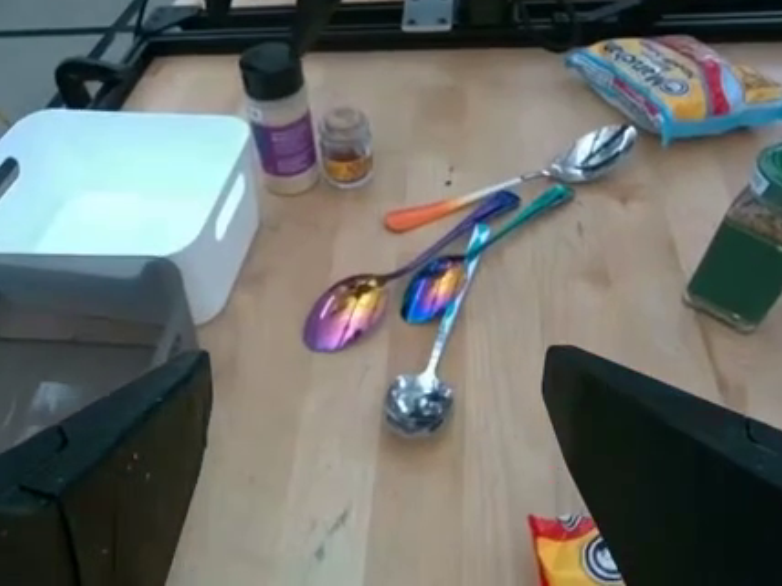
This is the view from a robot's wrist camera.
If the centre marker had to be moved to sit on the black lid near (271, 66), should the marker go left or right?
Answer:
left
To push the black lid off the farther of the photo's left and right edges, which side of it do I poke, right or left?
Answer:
left
